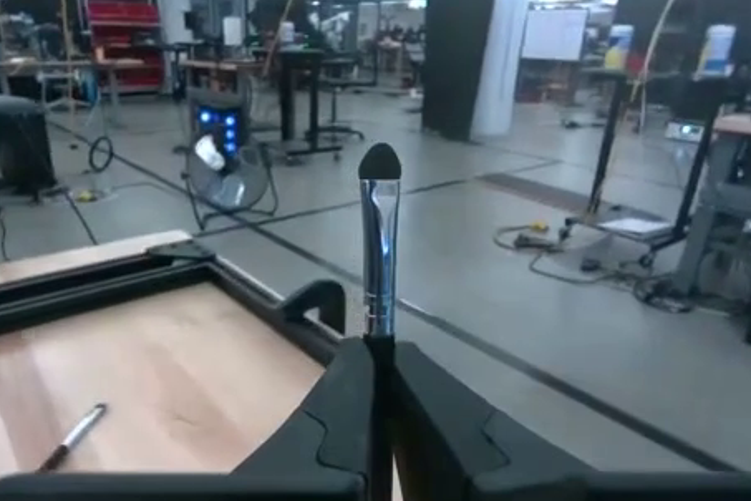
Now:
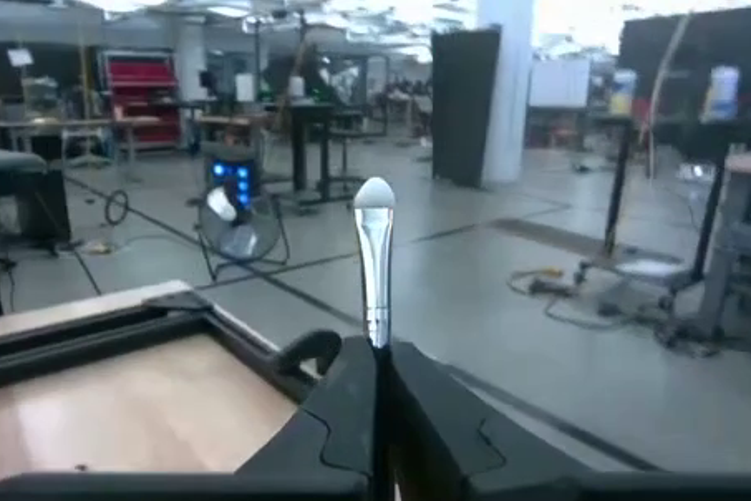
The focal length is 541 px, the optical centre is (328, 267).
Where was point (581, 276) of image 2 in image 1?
[565, 232]
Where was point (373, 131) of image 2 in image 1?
[363, 81]
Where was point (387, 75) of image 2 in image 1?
[378, 21]
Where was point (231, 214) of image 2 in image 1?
[219, 163]
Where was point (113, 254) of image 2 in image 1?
[99, 202]
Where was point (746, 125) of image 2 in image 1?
[738, 84]
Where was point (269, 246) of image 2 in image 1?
[257, 196]
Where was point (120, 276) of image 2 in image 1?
[106, 224]
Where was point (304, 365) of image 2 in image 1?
[307, 313]
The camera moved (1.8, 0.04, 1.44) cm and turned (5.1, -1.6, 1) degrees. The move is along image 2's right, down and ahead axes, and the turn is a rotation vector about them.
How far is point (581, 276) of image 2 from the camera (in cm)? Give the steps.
Same point in image 1: (565, 232)
Lens distortion: small
With the camera's turn undone = (565, 232) rotated by (-5.1, 1.6, -1) degrees = (582, 276)
Disparity in x = 582 - 581 = 1 px, too small to triangulate
Estimated depth: about 315.1 cm
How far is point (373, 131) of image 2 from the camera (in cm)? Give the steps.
Same point in image 1: (363, 81)
Lens distortion: small
With the camera's turn undone = (363, 81) rotated by (-5.1, 1.6, -1) degrees = (374, 132)
Disparity in x = 374 - 373 = 1 px, too small to triangulate
Estimated depth: about 559.4 cm
